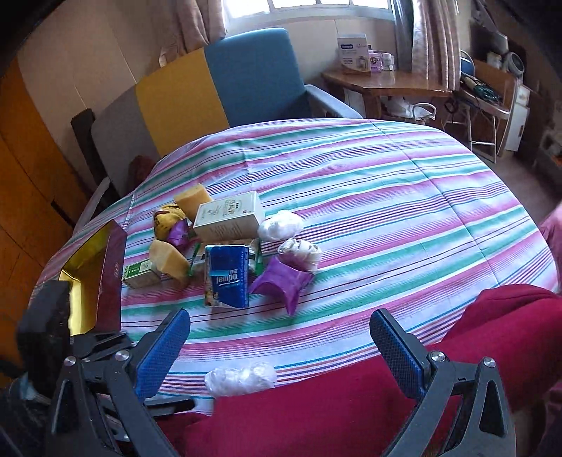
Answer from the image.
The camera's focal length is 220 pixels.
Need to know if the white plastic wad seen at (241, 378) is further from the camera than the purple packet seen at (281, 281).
no
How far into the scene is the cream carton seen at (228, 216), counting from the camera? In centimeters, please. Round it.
29 cm from the camera.
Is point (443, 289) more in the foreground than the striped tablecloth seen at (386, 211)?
yes
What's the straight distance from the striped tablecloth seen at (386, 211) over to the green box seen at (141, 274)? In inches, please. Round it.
Looks like 16 in.
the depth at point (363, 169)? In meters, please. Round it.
About 0.36 m.
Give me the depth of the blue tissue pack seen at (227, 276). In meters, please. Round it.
Roughly 0.24 m from the viewpoint.
